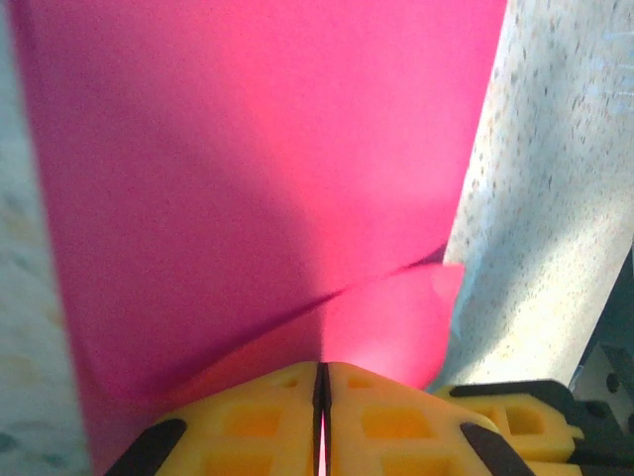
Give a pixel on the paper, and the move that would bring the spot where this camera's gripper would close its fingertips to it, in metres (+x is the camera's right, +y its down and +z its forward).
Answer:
(248, 169), offset (-0.012, -0.045, -0.032)

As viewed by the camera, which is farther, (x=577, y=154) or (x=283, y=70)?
(x=577, y=154)

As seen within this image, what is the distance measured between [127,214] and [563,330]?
37.4cm

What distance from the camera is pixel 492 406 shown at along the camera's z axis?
0.419ft

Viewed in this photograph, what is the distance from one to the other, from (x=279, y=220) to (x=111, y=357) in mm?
34

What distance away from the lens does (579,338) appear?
16.54 inches

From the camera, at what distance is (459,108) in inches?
3.77

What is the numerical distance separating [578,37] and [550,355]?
283 mm

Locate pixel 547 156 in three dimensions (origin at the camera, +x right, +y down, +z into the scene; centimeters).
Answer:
(9.2, -3.2, 15.3)

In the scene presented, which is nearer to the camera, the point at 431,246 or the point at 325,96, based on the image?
the point at 325,96

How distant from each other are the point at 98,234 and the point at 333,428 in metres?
0.045

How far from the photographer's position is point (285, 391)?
2.89 inches

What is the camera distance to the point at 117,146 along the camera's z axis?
1.87 inches

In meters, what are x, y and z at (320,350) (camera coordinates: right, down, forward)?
(0.001, 0.027, 0.091)

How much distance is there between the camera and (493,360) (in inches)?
8.06

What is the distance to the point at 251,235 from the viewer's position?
0.066 metres

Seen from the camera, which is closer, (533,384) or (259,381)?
(259,381)

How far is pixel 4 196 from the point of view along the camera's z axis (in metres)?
0.042
